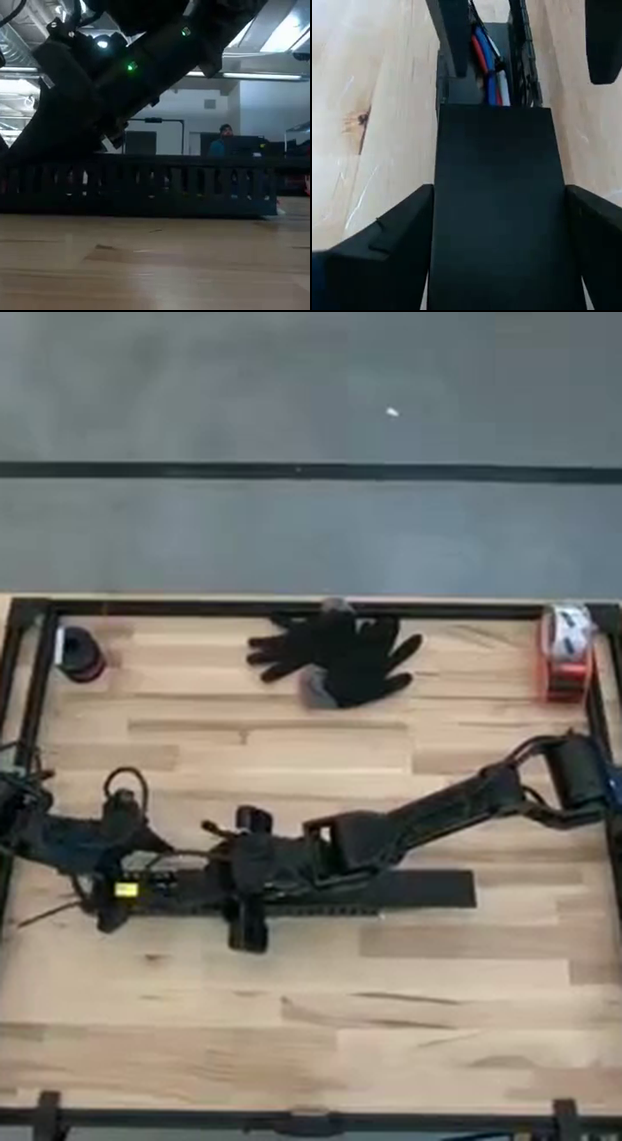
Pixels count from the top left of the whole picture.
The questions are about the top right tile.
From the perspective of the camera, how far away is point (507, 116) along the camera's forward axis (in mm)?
120

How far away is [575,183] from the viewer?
0.502ft

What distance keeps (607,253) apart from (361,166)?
13.7 centimetres

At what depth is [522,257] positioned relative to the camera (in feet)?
0.288

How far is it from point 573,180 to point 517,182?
65 mm

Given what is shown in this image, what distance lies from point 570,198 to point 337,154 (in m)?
0.138

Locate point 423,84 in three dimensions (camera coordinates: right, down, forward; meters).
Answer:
(-0.030, -0.049, 0.197)

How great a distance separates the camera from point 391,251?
0.060 m

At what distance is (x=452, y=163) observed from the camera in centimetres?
10.6

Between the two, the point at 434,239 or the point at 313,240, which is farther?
the point at 313,240

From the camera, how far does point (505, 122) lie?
118 millimetres

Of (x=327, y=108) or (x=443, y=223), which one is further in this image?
(x=327, y=108)

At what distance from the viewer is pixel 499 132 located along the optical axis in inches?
4.54

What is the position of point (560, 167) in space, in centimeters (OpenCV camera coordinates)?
(3.6, 0.5, 10.7)

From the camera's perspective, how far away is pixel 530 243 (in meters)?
0.090

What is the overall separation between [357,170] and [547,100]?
0.127 m

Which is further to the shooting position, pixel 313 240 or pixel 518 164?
pixel 313 240
